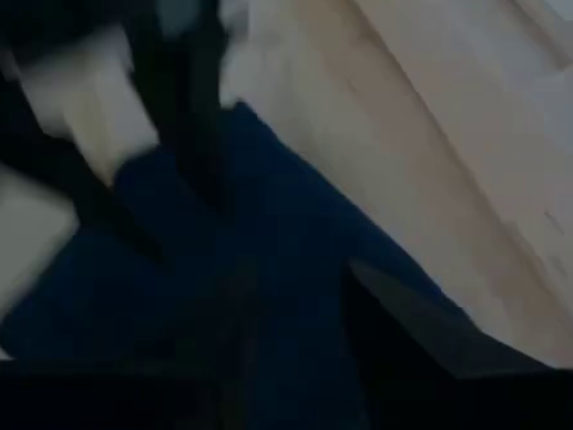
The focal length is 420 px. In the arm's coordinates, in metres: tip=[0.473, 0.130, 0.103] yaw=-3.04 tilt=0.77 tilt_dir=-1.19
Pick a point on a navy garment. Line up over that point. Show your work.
Navy garment: at (298, 246)
Going straight down, the gripper lands at: (337, 316)
Offset right in the picture ≈ -0.011 m
Offset up in the picture ≈ 0.024 m
Picture right, in the arm's axes = (cos(yaw), sin(yaw)) = (cos(-3.04), sin(-3.04)) = (-0.995, -0.101)
Picture up, in the arm's axes = (-sin(yaw), cos(yaw)) = (0.101, -0.995)
Move = offset right × picture right + offset up × picture up = -0.011 × (-0.995, -0.101) + 0.024 × (0.101, -0.995) = (0.013, -0.023) m
Target = tip + move = (0.473, 0.130) + (0.013, -0.023) = (0.486, 0.107) m
Distance to move = √(0.013² + (-0.023)²) = 0.026 m
Lined up already (within 0.02 m)? 0.026 ≥ 0.02, so no
